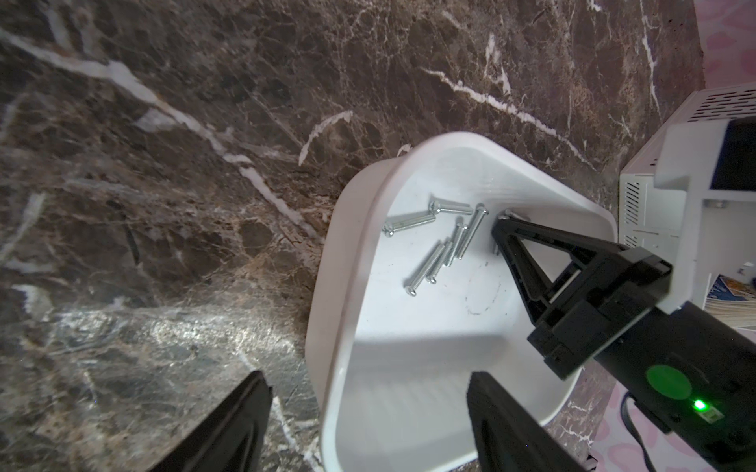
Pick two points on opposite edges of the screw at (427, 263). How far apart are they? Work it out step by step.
True span ≈ 4.3 cm
Endpoints: (408, 294), (440, 243)
Span in the image = √((440 - 408)² + (294 - 243)²) = 60 px
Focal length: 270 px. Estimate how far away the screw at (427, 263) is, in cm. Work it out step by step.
Distance = focal length × true span / span in the image = 270 × 4.3 / 60 = 19.4 cm
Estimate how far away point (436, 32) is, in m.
0.167
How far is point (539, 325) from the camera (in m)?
0.167
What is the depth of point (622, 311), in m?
0.130
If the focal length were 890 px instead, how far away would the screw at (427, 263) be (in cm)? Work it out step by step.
Distance = focal length × true span / span in the image = 890 × 4.3 / 60 = 63.8 cm
